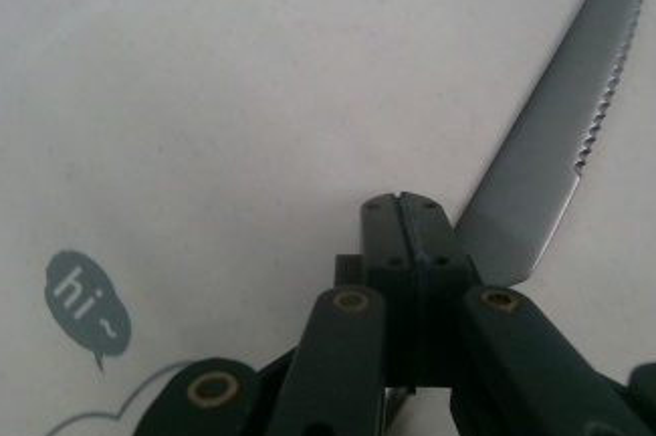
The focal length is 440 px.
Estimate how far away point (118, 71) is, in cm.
12.5
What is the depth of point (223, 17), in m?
0.124
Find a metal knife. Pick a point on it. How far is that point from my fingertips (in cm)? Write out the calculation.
Where the fingertips would meet: pixel (391, 231), depth: about 11.2 cm
Metal knife: pixel (507, 225), depth: about 11.3 cm
Forward = object depth - fingertip depth = 11.3 - 11.2 = 0.1 cm
Right of the fingertips: about 3.0 cm
Down from the fingertips: about -0.1 cm
Straight-line distance = sqrt(forward^2 + right^2 + down^2) = sqrt(0.1^2 + 3.0^2 + (-0.1)^2) = 3.0 cm
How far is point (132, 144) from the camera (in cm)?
12.4
